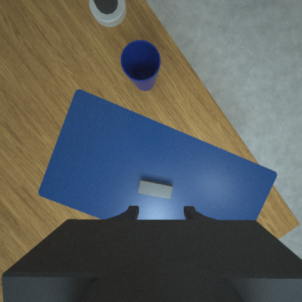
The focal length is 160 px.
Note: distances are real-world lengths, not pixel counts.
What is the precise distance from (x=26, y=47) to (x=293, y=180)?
1549 millimetres

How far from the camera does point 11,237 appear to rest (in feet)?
1.570

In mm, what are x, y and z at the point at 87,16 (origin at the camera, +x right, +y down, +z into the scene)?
(-165, -351, 423)

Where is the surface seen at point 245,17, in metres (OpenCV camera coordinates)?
(0.612, -0.869, 0.987)

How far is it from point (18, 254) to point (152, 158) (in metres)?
0.475

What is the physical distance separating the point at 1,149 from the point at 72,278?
560mm

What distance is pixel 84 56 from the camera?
0.431m

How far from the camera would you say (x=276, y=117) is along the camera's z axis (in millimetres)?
1027

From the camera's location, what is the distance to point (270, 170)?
1.424 ft

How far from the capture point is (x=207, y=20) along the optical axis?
3.277 ft

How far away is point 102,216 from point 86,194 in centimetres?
7.9

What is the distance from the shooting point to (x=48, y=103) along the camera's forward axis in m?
0.444

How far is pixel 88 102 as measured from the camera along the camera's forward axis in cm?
43.9

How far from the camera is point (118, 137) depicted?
44.4cm

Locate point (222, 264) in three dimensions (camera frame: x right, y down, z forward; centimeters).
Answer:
(2.5, 4.0, 5.5)

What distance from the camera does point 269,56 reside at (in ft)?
3.279

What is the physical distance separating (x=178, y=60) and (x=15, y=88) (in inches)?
17.38
